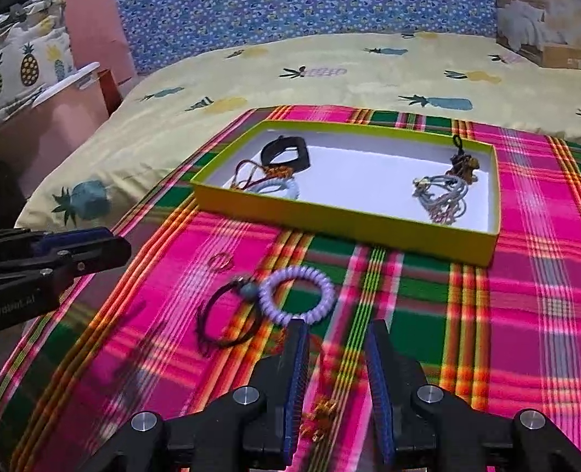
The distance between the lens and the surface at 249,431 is 6.9 cm.
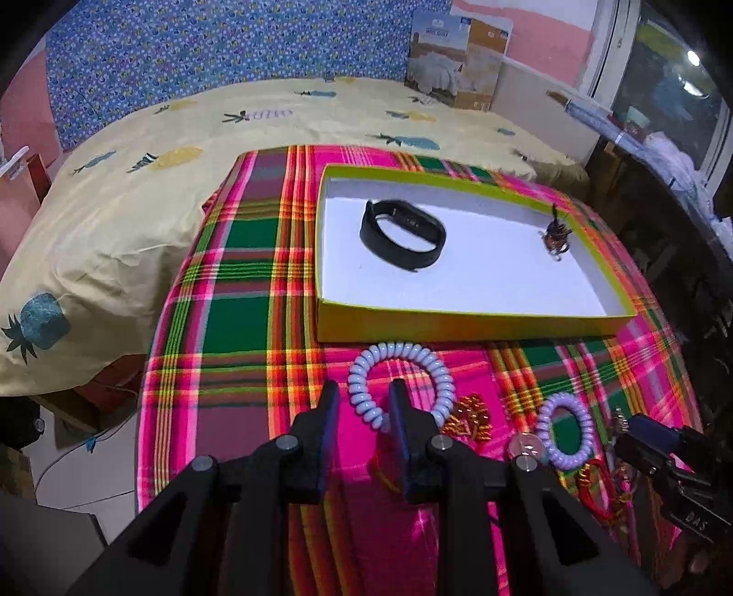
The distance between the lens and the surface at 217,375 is 12.8 cm.
